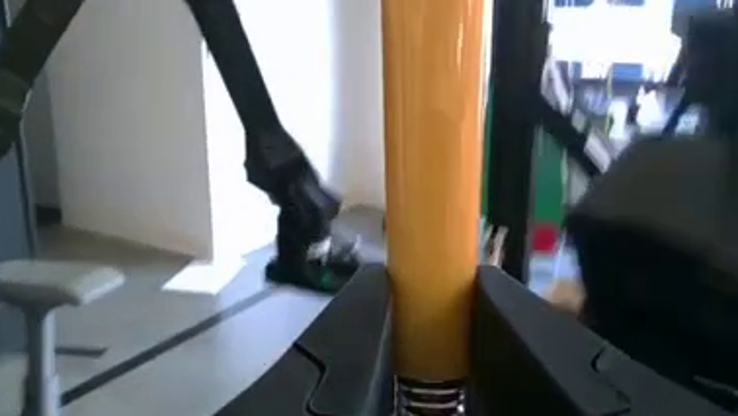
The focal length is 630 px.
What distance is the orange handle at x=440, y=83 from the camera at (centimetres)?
9.1 cm
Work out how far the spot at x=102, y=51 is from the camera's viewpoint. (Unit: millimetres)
3025 mm
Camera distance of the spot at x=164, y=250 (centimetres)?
323.0 cm
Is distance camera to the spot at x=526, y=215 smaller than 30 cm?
no
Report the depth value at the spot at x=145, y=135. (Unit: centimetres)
304.3 cm
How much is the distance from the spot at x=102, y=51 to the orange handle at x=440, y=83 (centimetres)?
328.8 cm
